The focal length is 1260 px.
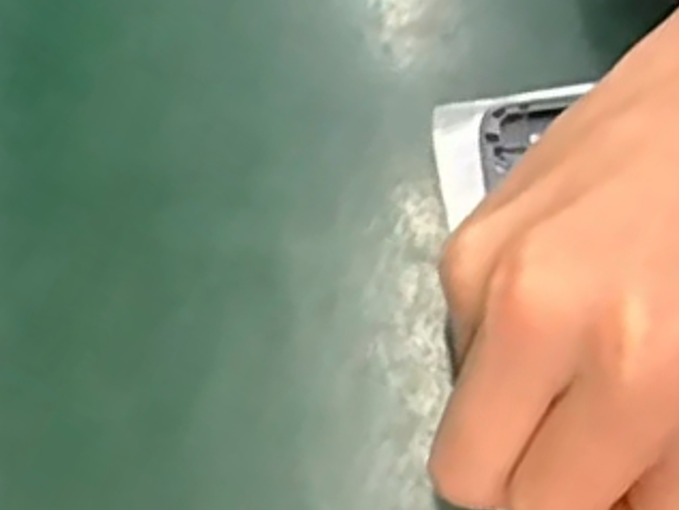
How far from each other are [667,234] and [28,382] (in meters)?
0.161

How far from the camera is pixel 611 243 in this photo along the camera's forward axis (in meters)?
0.238

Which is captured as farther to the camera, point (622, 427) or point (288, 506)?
point (288, 506)

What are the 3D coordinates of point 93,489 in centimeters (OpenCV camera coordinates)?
(-5.6, 5.4, 30.8)

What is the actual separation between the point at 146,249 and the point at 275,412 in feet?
0.172

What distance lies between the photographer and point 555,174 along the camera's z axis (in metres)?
0.262

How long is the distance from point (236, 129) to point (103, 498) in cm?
9.6

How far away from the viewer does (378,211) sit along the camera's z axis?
326 millimetres

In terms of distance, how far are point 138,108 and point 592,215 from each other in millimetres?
138

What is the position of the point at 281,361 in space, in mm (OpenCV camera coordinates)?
(-13, 26, 314)

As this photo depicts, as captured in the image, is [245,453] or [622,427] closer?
[622,427]

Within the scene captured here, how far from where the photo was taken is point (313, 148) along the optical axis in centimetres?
33.1

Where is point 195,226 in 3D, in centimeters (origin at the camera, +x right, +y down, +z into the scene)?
(-3.5, -0.7, 32.5)

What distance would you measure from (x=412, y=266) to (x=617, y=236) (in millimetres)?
89

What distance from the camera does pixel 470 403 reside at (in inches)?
9.87

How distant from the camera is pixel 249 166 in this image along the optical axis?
1.080ft

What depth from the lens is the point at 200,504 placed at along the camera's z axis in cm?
30.6

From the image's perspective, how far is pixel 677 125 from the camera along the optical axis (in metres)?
0.262

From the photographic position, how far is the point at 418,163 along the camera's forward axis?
1.079 feet

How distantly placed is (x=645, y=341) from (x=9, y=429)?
16.2 cm
